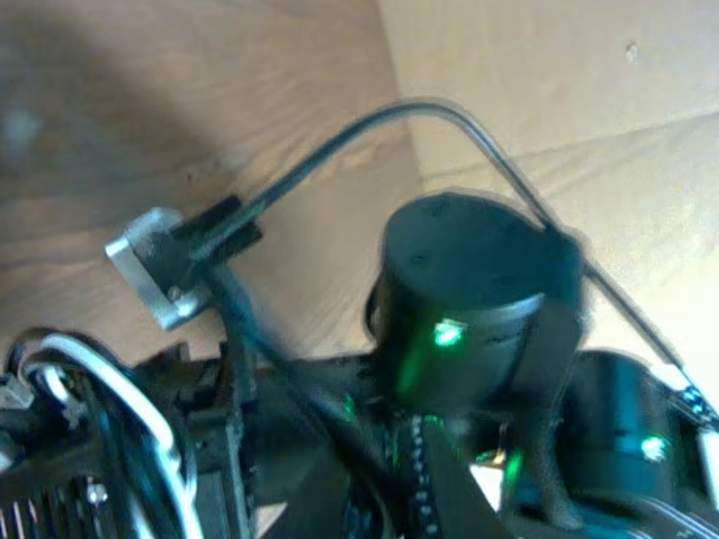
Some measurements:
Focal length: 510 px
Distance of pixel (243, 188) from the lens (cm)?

49.5 cm.

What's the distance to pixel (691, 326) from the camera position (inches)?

31.7 in.

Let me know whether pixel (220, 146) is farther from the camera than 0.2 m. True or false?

True.

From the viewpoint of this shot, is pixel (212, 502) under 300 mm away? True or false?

True.

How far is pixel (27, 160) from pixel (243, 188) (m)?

0.195 m.

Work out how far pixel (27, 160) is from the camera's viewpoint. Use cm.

32.3 cm.

